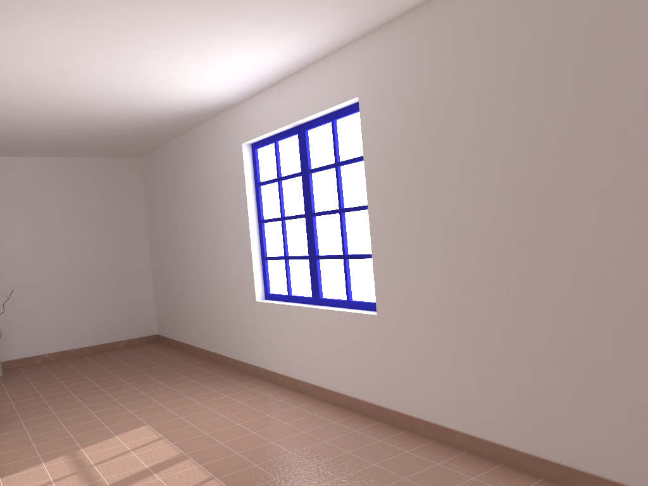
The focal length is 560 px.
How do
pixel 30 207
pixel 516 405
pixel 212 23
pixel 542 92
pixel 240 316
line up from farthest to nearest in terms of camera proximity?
pixel 30 207
pixel 240 316
pixel 212 23
pixel 516 405
pixel 542 92

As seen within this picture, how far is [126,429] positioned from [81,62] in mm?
2524

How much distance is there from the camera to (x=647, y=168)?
7.26 feet

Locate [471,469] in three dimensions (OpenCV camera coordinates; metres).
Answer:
(0.76, 1.17, 2.88)

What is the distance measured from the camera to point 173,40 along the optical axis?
3339mm

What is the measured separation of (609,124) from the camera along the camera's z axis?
7.62 feet

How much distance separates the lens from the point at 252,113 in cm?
486

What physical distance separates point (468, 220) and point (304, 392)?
2223 mm

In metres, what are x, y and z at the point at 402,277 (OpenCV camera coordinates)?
(0.48, 0.21, 3.45)

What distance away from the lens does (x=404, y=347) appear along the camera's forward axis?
3.49 meters

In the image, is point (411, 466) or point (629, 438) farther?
point (411, 466)

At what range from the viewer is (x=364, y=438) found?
343 centimetres

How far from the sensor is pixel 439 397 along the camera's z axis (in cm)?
327

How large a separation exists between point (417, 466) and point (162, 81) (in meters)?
3.16

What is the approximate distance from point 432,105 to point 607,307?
1.41 metres

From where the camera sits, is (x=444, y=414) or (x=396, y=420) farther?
(x=396, y=420)

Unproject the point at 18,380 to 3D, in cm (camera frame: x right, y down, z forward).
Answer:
(-324, 145, 595)

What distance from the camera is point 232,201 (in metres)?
5.33

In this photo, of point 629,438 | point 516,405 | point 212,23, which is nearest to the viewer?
point 629,438

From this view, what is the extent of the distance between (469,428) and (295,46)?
2558 mm

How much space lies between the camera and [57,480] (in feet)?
10.5

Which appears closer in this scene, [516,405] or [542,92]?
[542,92]

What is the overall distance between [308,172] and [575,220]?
91.2 inches
